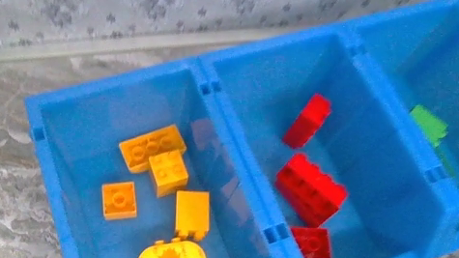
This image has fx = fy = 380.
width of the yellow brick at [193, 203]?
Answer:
For the yellow brick at [193, 203], the width is 1.2 in.
